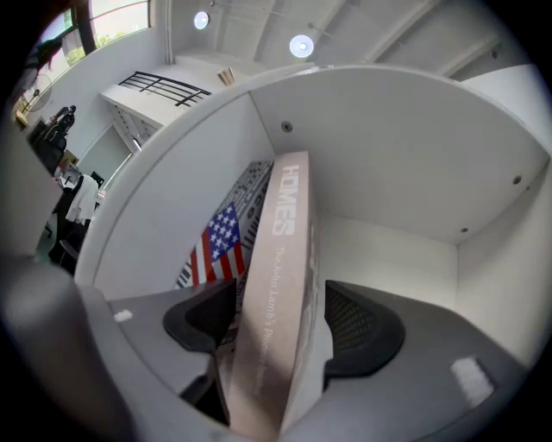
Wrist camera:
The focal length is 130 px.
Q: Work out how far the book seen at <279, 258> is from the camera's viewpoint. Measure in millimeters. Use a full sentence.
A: Relative to the camera, the book seen at <279, 258> sits at a depth of 84 mm.
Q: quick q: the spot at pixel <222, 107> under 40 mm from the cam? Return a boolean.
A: false
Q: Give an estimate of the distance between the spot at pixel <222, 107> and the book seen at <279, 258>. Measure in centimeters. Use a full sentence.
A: The direct distance between the spot at pixel <222, 107> and the book seen at <279, 258> works out to 15.1 cm.
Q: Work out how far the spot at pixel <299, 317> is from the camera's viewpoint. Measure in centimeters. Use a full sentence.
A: The distance between the lens and the spot at pixel <299, 317> is 6.3 cm.
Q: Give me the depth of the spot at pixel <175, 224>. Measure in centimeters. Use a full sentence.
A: The spot at pixel <175, 224> is at a depth of 9.3 cm.
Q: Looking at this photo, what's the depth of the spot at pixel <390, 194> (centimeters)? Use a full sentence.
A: The spot at pixel <390, 194> has a depth from the camera of 15.5 cm.
